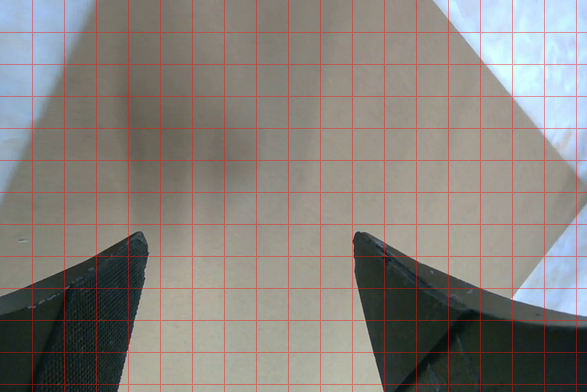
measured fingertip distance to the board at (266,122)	0.069 m
